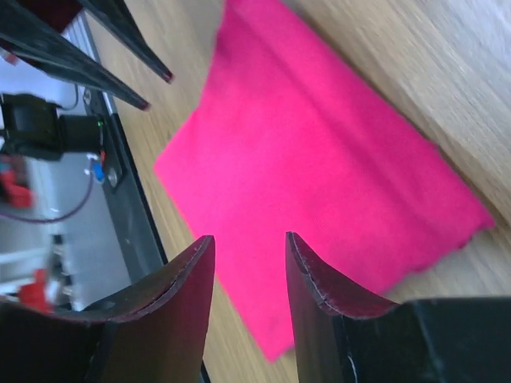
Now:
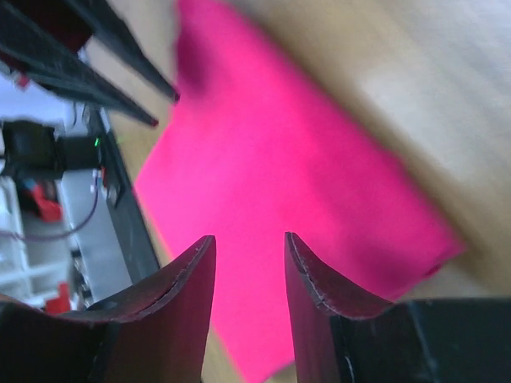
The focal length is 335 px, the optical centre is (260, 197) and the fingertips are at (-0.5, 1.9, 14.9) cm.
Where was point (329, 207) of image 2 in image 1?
[367, 189]
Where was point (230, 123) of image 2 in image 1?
[265, 109]
